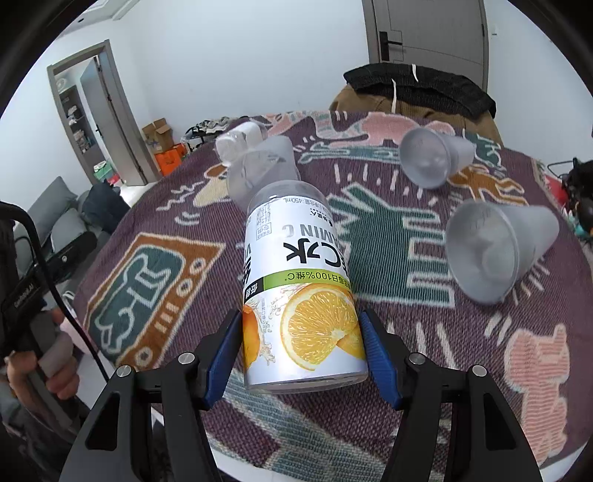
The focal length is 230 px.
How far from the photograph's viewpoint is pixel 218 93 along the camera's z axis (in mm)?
1533

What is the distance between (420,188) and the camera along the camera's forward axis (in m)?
0.275

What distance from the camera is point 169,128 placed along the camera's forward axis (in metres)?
1.879

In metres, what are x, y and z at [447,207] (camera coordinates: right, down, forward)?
(0.188, -0.060, 0.243)

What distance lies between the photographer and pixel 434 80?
0.433 m

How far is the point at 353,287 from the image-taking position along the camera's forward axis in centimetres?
19.3

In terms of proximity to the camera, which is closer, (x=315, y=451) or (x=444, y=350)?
(x=315, y=451)

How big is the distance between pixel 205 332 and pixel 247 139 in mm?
333

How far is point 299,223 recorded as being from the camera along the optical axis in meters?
0.121

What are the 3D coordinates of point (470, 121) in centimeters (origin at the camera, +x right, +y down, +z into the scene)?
(45.4, -35.4, 39.9)

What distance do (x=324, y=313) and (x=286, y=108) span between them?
6.151 ft

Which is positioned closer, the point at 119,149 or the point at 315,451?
the point at 315,451

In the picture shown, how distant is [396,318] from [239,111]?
205.0 cm

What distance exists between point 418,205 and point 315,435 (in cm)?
26.5

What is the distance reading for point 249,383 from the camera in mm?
86

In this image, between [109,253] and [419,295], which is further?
[109,253]

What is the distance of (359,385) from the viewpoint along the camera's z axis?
0.139m
